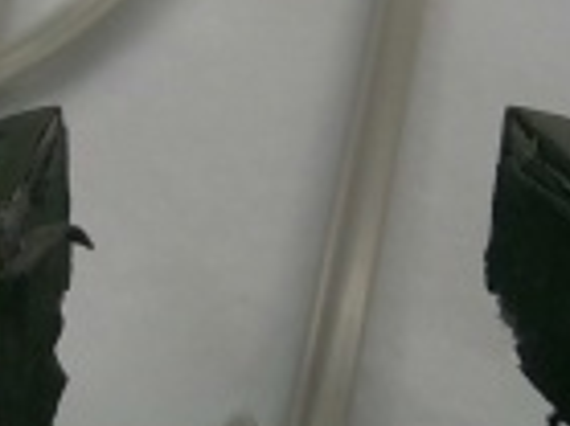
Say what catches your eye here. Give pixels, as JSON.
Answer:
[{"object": "hanger", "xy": [408, 47]}]

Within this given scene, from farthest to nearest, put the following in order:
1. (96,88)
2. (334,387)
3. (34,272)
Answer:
1. (96,88)
2. (334,387)
3. (34,272)

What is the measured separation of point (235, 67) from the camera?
19.3 cm

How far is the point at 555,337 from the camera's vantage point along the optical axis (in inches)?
3.63

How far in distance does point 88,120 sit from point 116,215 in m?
0.023

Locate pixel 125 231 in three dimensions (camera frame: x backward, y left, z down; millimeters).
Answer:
(-182, 33, 4)

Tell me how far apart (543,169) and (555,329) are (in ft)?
0.052

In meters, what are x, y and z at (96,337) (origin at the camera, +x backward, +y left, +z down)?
(-0.175, 0.037, 0.024)

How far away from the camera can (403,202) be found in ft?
0.594

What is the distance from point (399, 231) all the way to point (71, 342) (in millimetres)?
68

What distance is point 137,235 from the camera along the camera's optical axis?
0.595ft

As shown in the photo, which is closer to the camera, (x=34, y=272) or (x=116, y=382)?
(x=34, y=272)

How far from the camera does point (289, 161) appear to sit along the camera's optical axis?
0.185 m

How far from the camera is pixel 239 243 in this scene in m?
0.180

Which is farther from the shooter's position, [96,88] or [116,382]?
[96,88]

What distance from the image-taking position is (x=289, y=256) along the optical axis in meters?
0.179

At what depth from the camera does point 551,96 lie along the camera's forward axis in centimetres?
18.7

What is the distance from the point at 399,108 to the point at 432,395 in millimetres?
58
